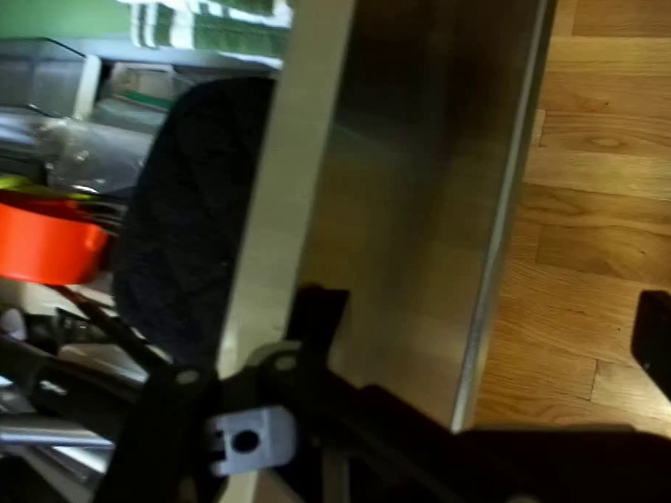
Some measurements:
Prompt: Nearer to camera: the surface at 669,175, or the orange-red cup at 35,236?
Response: the orange-red cup at 35,236

